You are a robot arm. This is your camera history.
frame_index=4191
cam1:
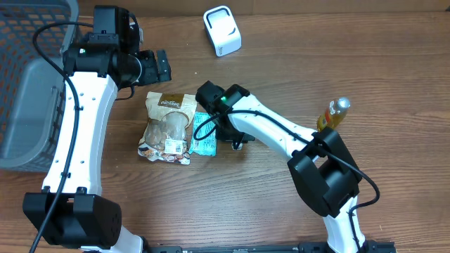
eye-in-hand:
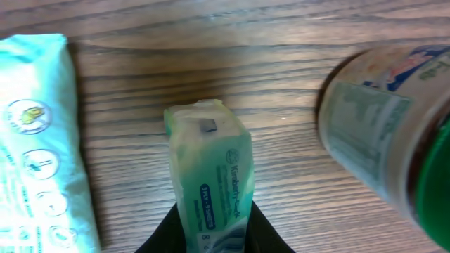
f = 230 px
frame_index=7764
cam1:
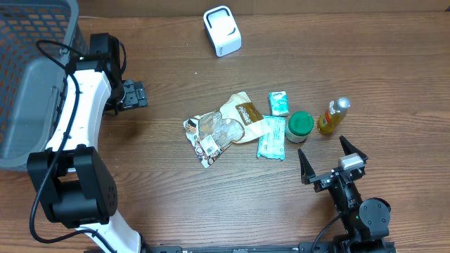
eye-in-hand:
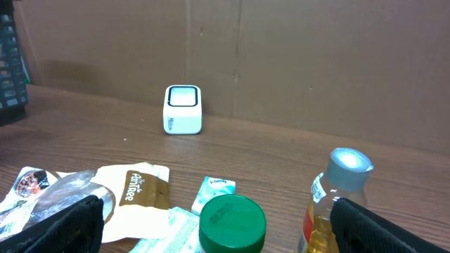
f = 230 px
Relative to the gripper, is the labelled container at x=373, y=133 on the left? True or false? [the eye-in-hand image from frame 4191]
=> false
